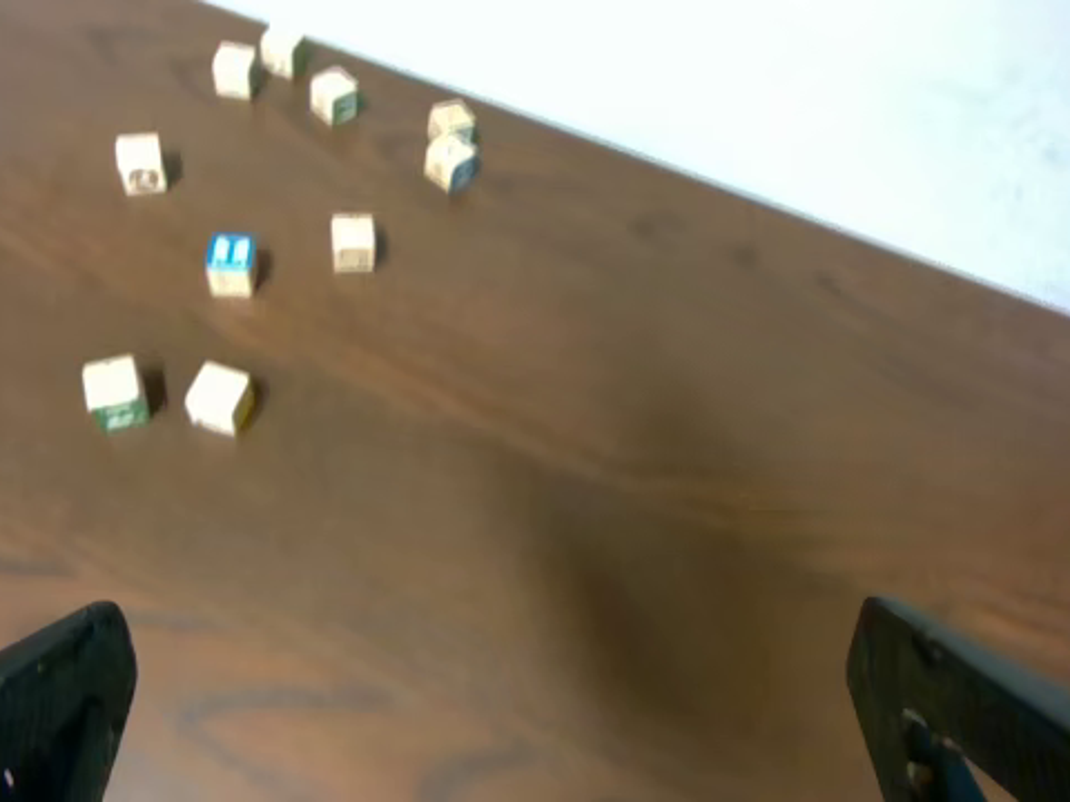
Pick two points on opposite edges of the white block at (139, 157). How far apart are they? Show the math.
Actual size ≈ 4.2 cm
Opposite edges: (135, 134), (145, 191)
Size in the image = √((145 − 135)² + (191 − 134)²) = 58 px
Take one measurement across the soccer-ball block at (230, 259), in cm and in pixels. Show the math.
Actual size ≈ 4.2 cm
Opposite edges: (230, 235), (230, 295)
Size in the image = 295 − 235 = 60 px
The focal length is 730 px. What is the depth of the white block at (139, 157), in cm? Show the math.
Depth = focal length × actual size ÷ size in the image = 730 × 4.2 ÷ 58 = 52.9 cm
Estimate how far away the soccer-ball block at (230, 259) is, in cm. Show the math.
Depth = focal length × actual size ÷ size in the image = 730 × 4.2 ÷ 60 = 51.1 cm
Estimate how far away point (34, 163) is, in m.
0.56
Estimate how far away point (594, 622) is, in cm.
44.8
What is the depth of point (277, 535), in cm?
44.5
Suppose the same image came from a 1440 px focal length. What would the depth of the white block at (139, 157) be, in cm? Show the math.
Depth = focal length × actual size ÷ size in the image = 1440 × 4.2 ÷ 58 = 104.3 cm
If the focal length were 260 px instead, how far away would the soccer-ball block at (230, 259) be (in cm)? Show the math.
Depth = focal length × actual size ÷ size in the image = 260 × 4.2 ÷ 60 = 18.2 cm
